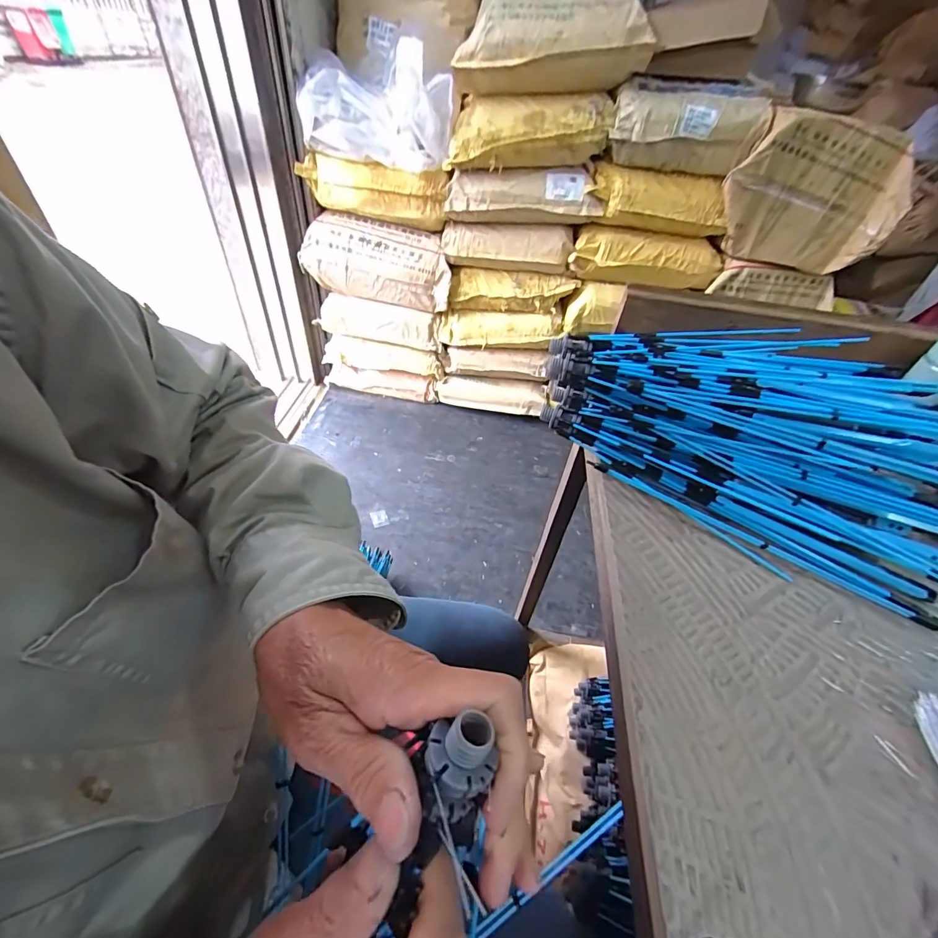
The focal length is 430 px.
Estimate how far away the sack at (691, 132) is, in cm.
113.0
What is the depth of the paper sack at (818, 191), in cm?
111.6
